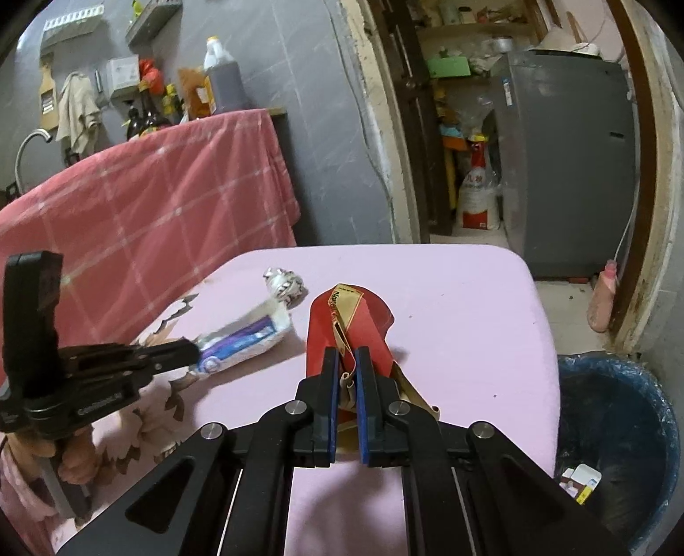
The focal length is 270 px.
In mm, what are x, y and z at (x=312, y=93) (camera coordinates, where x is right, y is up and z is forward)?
(-66, 420, 516)

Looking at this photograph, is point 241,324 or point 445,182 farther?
point 445,182

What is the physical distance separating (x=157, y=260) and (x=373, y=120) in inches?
19.44

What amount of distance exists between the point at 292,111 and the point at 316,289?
0.500m

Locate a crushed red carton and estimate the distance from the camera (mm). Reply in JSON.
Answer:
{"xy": [345, 316], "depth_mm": 134}

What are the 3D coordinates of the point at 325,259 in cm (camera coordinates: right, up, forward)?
(-2.1, 2.4, 35.3)

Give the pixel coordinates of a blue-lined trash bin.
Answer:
(618,436)

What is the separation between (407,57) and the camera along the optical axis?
3.091 feet

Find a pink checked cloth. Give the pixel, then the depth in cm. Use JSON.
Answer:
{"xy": [146, 201], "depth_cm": 31.0}

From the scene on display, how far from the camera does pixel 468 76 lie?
113.3cm

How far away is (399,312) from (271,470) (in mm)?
189

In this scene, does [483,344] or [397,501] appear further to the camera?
[483,344]

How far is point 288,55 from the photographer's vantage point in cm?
47.4

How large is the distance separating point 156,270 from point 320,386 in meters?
0.370

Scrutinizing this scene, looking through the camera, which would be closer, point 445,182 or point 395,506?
point 395,506

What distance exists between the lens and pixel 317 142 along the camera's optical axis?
58.5 centimetres

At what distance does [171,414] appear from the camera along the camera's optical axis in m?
0.172

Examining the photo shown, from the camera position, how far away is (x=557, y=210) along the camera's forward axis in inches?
27.24

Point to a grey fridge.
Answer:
(571, 165)

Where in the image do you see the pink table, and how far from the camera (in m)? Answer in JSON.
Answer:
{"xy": [477, 308], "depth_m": 0.203}

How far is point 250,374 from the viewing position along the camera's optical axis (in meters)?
0.201

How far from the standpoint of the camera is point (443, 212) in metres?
1.326
